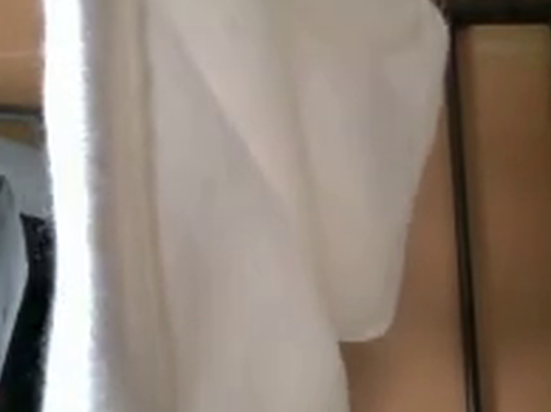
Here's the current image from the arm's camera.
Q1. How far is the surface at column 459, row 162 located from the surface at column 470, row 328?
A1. 0.8 feet

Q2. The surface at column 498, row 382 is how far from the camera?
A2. 4.0 feet

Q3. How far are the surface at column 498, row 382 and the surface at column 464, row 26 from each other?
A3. 1.7 feet

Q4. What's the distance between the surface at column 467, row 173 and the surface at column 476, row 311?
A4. 0.6 feet

